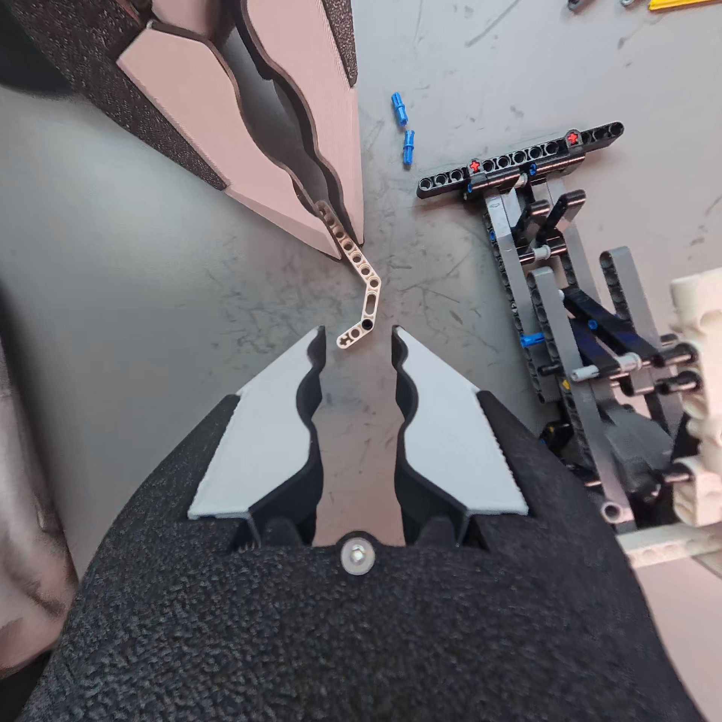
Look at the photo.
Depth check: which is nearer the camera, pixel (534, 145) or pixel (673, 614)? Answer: The nearer one is pixel (534, 145).
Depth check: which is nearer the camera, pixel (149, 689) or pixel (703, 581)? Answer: The nearer one is pixel (149, 689).
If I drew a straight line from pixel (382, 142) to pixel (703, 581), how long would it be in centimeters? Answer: Around 31.0 centimetres.
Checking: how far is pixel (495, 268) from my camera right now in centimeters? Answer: Estimated at 16.8 centimetres.
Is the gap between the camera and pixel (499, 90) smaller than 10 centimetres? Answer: Nope.
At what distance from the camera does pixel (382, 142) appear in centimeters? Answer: About 16.4 centimetres from the camera.
